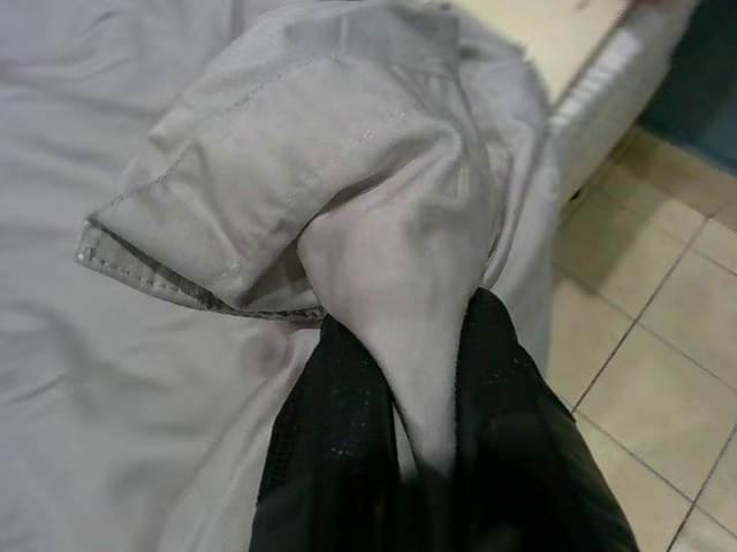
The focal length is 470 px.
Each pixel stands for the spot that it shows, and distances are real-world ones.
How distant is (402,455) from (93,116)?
35.5 centimetres

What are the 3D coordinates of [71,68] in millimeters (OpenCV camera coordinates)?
(-231, -159, 358)

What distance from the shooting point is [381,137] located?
80 millimetres

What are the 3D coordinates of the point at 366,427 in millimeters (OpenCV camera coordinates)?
(-1, 18, 56)

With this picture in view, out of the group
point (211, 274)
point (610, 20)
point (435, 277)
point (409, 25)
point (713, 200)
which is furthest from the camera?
point (713, 200)

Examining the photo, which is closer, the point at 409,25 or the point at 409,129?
the point at 409,129

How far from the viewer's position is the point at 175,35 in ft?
1.140

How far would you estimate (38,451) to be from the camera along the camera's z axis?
236 mm

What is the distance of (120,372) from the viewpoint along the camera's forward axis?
25.2 centimetres

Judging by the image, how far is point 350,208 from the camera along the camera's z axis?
80 millimetres

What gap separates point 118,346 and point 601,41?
0.420 metres

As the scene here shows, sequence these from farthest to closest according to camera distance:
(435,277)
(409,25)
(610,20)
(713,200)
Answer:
(713,200) > (610,20) > (409,25) > (435,277)

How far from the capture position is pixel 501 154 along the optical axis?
0.111m

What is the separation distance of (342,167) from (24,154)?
1.134 ft

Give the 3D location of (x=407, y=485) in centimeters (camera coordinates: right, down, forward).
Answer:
(0.4, 2.8, 6.1)

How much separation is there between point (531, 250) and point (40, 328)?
0.876 feet

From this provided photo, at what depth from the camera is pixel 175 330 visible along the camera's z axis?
0.874ft

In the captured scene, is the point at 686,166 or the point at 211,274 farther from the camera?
the point at 686,166

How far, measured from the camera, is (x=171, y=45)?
1.124ft

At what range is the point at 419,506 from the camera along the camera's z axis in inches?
2.36

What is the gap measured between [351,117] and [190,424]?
219 mm

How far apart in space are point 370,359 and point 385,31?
8.5cm
